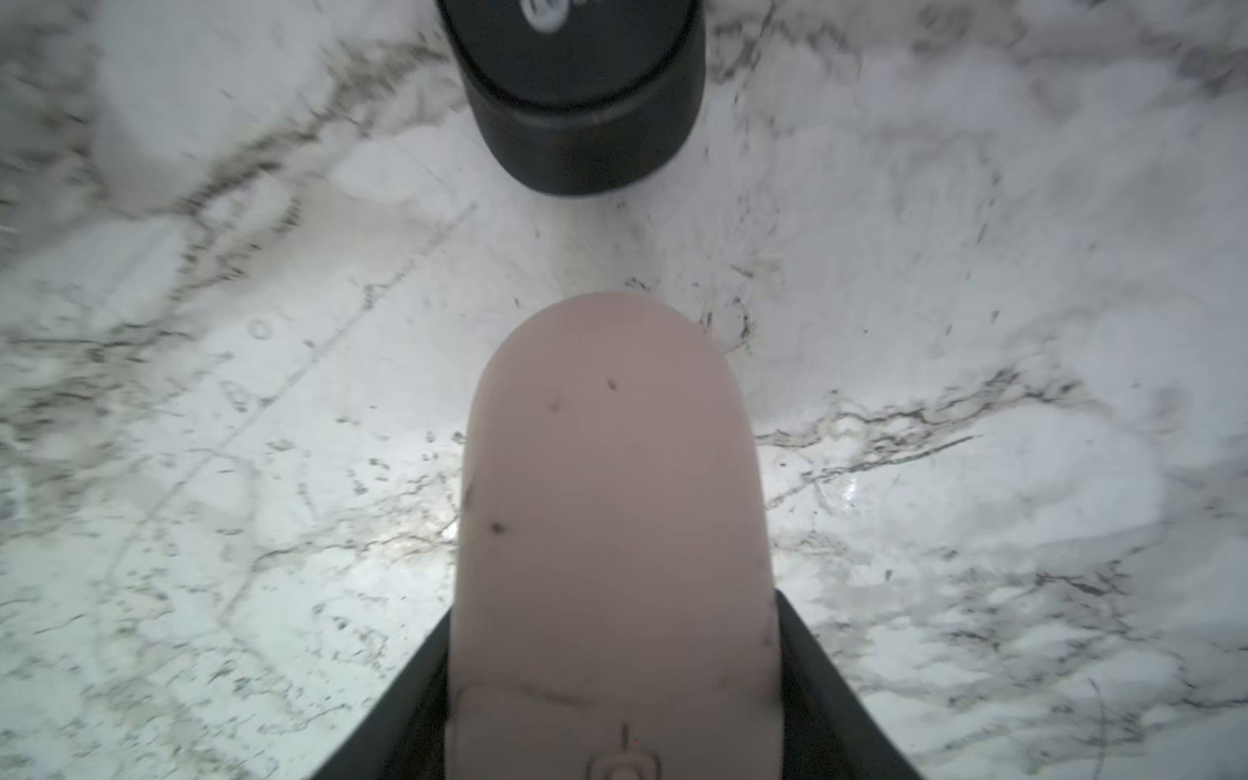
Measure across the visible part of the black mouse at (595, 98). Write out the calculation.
Real span ≈ 5.4 cm
Opposite edges: (468, 98), (701, 98)
Span in the image = 701 - 468 = 233 px
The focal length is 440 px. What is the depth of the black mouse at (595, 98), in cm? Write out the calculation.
Depth = focal length × real span / span in the image = 440 × 5.4 / 233 = 10.2 cm
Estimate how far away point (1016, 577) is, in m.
0.15
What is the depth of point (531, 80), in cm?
9.3
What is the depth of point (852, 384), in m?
0.14
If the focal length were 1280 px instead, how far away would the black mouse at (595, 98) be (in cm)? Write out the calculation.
Depth = focal length × real span / span in the image = 1280 × 5.4 / 233 = 29.7 cm
